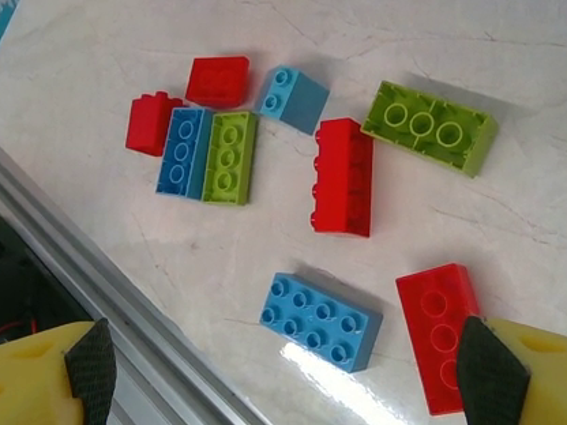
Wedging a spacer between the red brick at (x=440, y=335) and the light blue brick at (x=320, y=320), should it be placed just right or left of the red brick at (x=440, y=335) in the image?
left
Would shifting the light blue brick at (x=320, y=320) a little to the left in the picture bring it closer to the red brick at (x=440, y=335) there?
no
